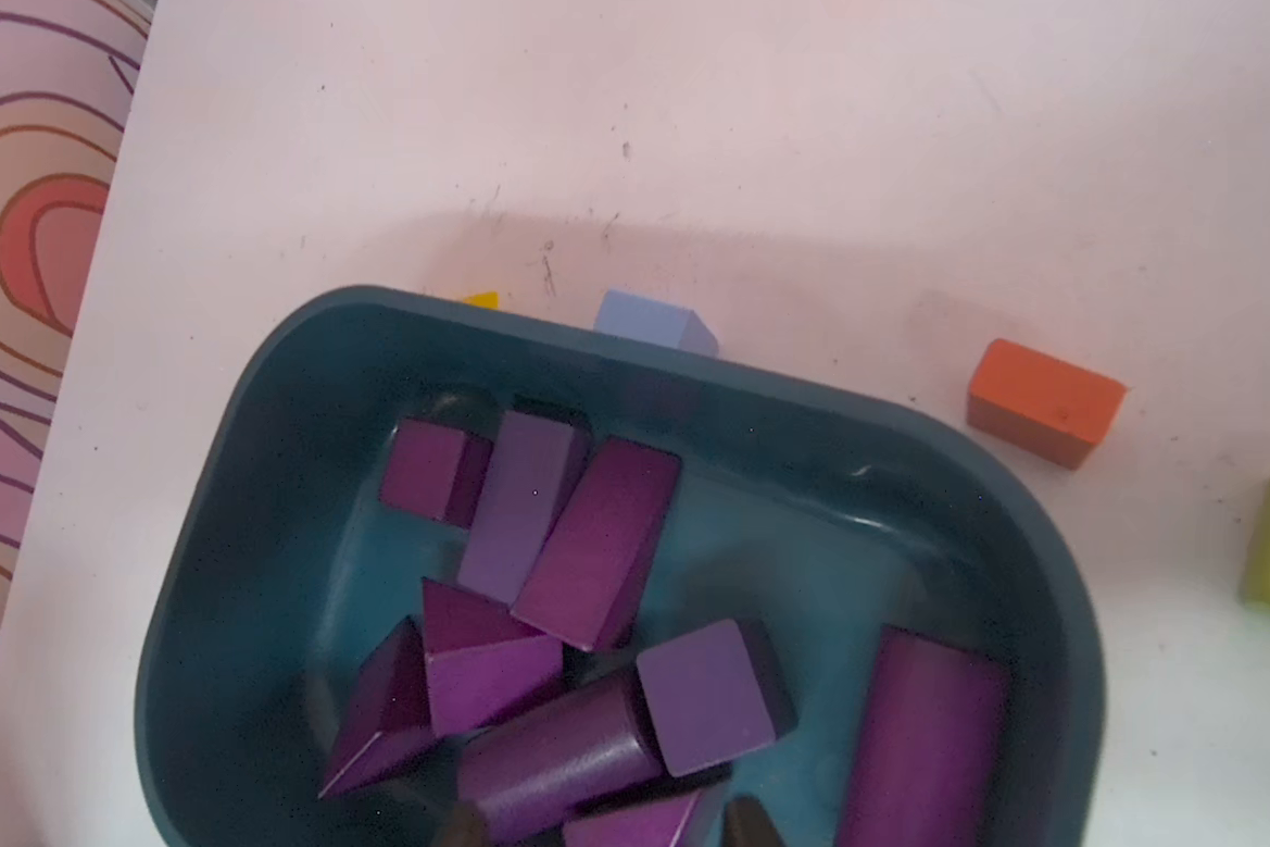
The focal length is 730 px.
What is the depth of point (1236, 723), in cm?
16.9
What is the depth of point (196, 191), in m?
0.392
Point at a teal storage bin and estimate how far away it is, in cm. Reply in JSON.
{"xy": [850, 520], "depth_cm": 21.1}
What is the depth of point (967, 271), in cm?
21.7
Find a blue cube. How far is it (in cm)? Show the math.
Pixel: (632, 315)
Edges: (600, 309), (712, 333)
Apparent size = sqrt((712 - 600)^2 + (333 - 309)^2) = 115 px
Actual size: about 3.6 cm
Distance = focal length * actual size / apparent size = 730 * 3.6 / 115 = 22.9 cm
